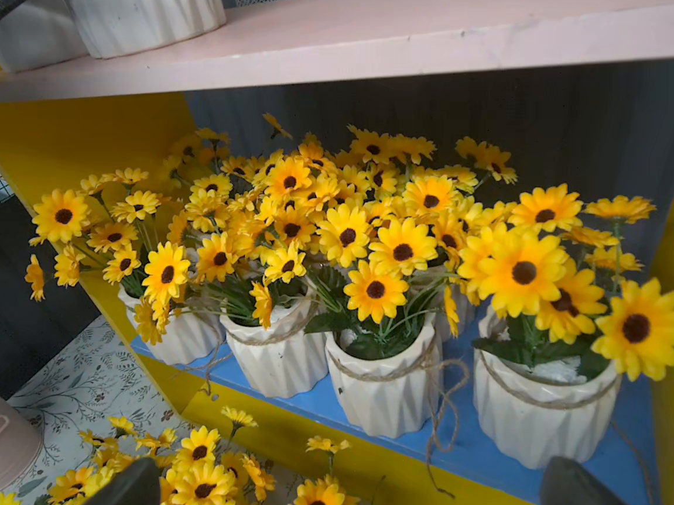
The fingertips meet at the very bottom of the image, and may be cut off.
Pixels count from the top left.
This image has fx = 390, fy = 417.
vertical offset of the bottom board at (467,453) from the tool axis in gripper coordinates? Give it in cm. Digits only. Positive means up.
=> -16.8
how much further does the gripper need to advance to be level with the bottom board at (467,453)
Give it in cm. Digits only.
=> 14.2
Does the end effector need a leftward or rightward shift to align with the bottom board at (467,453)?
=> right
